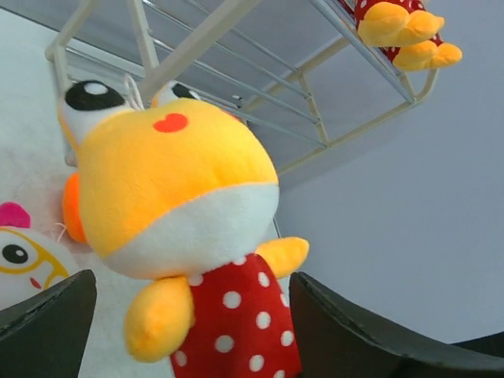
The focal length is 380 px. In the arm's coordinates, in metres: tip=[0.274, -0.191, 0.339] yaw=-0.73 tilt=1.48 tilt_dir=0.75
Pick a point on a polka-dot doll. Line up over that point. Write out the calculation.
Polka-dot doll: pixel (177, 191)
Going straight down, the gripper lands at: (166, 290)
Error right in the image ~ -0.017 m (measured parallel to the ground, though from here the point appears right of the landing spot)
Error up in the image ~ 0.030 m
Image right, in the arm's axes = (cos(yaw), sin(yaw)) = (cos(-0.73), sin(-0.73)) = (0.745, -0.667)
Image up, in the arm's axes = (-sin(yaw), cos(yaw)) = (0.667, 0.745)
Move = error right * image right + error up * image up = -0.017 * (0.745, -0.667) + 0.030 * (0.667, 0.745) = (0.007, 0.034) m
New position = tip + move = (0.274, -0.191) + (0.007, 0.034) = (0.281, -0.157) m
Length of the move = sqrt(0.007**2 + 0.034**2) = 0.035 m
Lined up to begin with (within 0.02 m)? 0.035 >= 0.02, so no
